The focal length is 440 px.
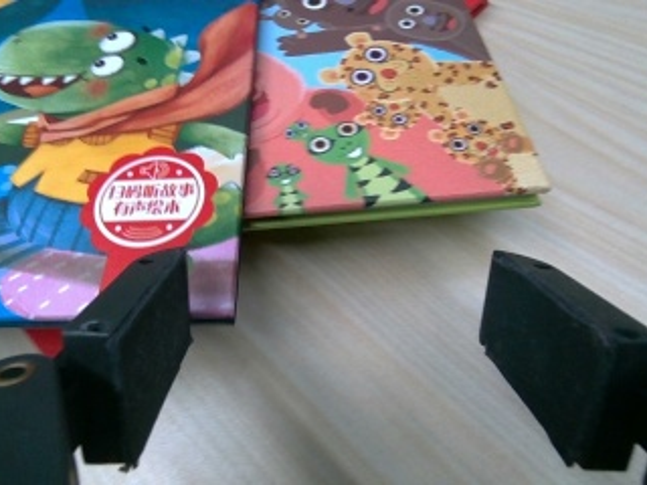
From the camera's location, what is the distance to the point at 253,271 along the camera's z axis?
0.150 meters

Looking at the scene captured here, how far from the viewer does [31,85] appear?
0.452 ft

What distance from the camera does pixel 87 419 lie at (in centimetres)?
6.2

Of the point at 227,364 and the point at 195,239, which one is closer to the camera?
the point at 195,239

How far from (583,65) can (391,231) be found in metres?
0.124

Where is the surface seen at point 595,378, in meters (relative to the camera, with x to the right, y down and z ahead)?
(0.039, 0.020, 0.067)

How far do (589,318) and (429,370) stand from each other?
69mm

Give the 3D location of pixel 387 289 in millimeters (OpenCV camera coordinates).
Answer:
(21, 16, 146)

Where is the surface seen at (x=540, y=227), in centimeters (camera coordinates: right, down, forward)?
(7.5, -0.5, 15.8)

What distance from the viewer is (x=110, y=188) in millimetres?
107

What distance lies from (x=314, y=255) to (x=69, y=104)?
92mm

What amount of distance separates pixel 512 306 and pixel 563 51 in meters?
0.169

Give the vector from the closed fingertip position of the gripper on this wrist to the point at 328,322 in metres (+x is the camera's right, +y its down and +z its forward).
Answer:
(0.001, 0.019, 0.028)

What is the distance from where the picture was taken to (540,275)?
0.275ft

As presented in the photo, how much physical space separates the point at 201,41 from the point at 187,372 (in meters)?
0.115

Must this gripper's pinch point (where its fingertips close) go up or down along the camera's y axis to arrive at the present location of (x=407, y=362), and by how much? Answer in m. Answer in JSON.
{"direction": "down", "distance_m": 0.030}

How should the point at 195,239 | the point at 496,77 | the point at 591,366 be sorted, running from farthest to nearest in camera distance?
the point at 496,77, the point at 195,239, the point at 591,366

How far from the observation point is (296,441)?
0.123 meters

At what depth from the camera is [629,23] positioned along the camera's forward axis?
8.43 inches

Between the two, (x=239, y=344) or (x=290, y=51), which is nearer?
(x=239, y=344)

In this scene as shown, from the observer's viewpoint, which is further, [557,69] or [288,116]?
[557,69]

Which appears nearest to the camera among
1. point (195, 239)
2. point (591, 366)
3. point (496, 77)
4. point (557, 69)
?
point (591, 366)

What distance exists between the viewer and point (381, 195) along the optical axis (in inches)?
5.04

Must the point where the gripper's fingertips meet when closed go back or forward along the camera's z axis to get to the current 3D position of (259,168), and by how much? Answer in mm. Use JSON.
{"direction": "forward", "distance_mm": 20}

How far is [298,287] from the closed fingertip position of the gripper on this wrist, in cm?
3.7

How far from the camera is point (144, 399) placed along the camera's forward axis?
68 mm

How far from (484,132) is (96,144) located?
11.6 centimetres
